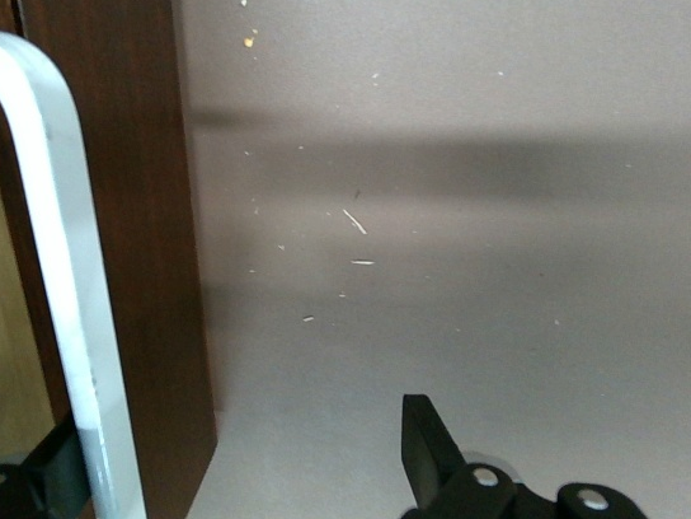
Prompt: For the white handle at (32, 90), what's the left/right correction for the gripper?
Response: Compared with the fingertips, the white handle at (32, 90) sits off to the side by 0.044 meters left.

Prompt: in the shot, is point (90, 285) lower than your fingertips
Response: No.

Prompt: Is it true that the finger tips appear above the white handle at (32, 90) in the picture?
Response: No.

